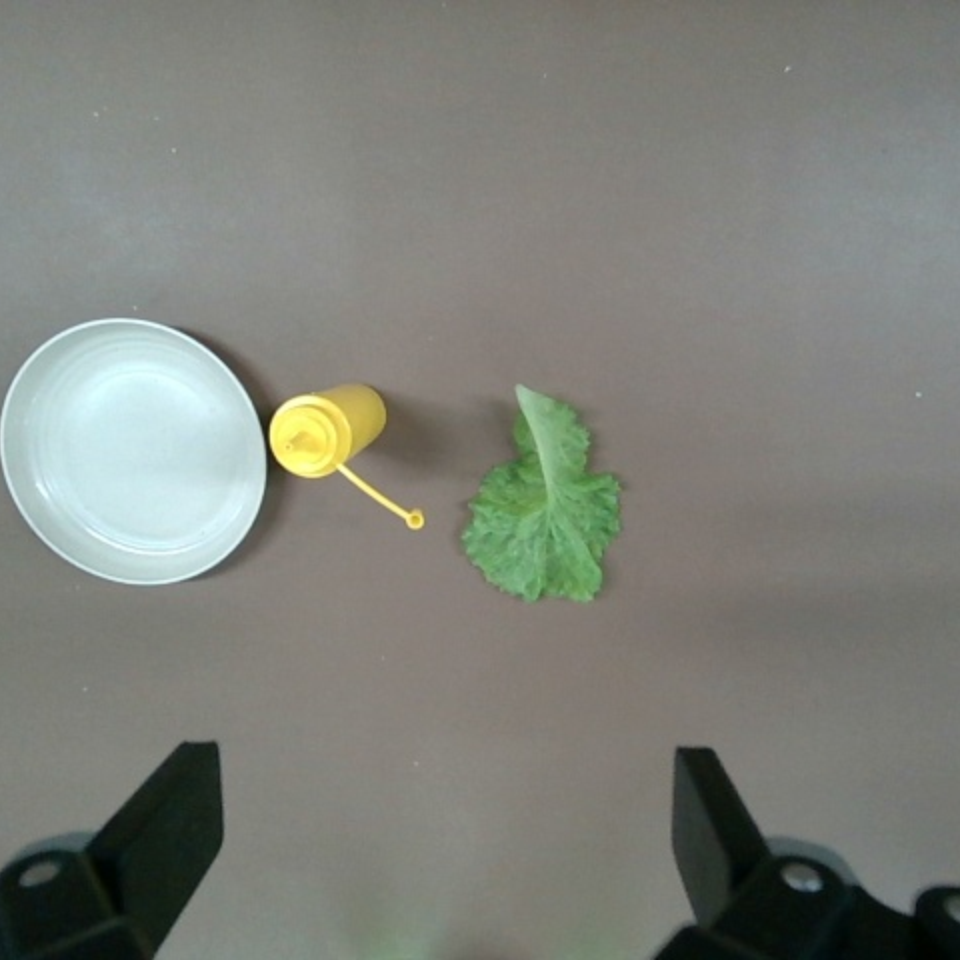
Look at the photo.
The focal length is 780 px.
Operator: To line the hand up with the yellow squeeze bottle, how far left or right, and how far up or down, in centimetres?
Robot: left 8.6 cm and up 5.8 cm
Operator: Sideways distance, fingertips to the green lettuce leaf, in centimetres?
Robot: right 4.3 cm
Operator: How much more forward travel do the fingers need to be level with the yellow squeeze bottle, in centimetres?
Robot: approx. 27.5 cm
